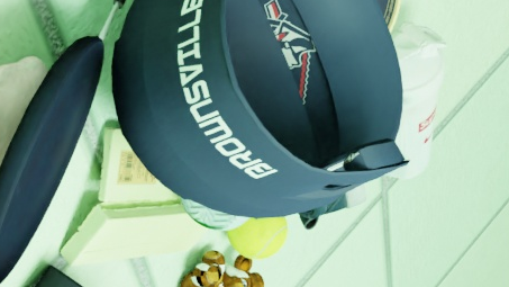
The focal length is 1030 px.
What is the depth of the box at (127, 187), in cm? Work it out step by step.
Endpoints: (72, 233), (212, 233)
Physical size ≈ 13.1 cm
Size in the image = 212 - 72 = 140 px
Distance = focal length * physical size / size in the image = 1030 * 13.1 / 140 = 96.4 cm
